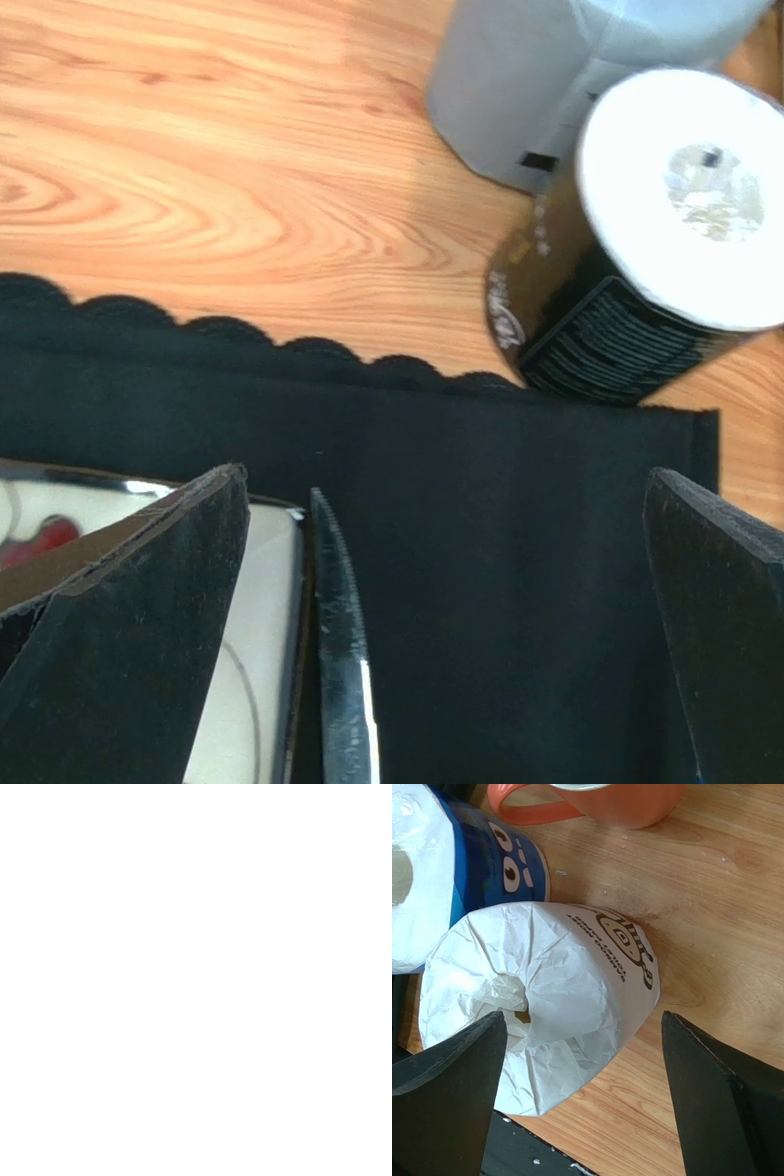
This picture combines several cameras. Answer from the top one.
pointing line of jaws within 5 centimeters of the black placemat @ (510, 539)
Write 1 for yes and 0 for no. 0
pointing line of jaws within 5 centimeters of the knife @ (341, 654)
Write 1 for yes and 0 for no. 0
What's the approach distance from the fingertips to the black placemat @ (510, 539)? approx. 5.4 centimeters
Give me the range from the camera to the knife @ (341, 654). approx. 24.9 centimeters
